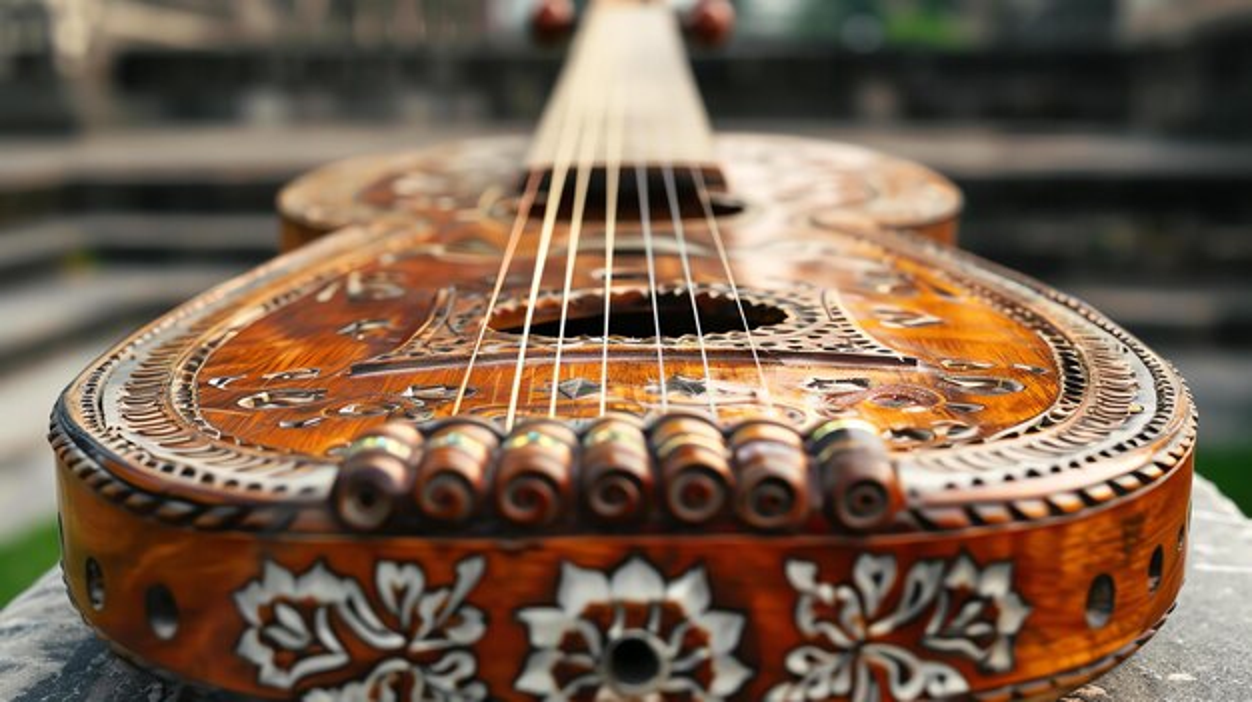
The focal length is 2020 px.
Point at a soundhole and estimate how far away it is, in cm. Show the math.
Location: (641, 317)
Edges: (491, 321), (785, 313)
Size in the image = √((785 − 491)² + (321 − 313)²) = 294 px
Real size ≈ 9.6 cm
Distance = focal length × real size ÷ size in the image = 2020 × 9.6 ÷ 294 = 66.0 cm
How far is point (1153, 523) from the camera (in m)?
0.525
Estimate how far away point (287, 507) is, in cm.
49.8
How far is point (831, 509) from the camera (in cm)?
48.7
